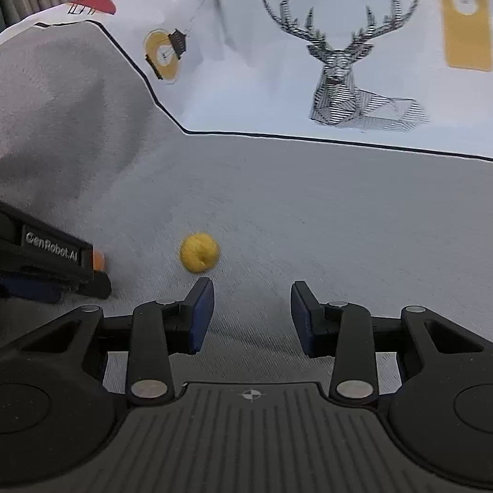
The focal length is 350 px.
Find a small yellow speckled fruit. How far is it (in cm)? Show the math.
Position in the image: (200, 250)
Opposite edges: (181, 261), (217, 243)
Span in pixels = √((217 − 181)² + (261 − 243)²) = 40 px
Actual span ≈ 2.8 cm
Depth = focal length × actual span ÷ span in pixels = 350 × 2.8 ÷ 40 = 24.5 cm
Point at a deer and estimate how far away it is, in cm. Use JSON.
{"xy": [340, 104], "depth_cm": 35.9}
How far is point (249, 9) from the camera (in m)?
0.408
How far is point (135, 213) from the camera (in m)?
0.299
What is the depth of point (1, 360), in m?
0.055
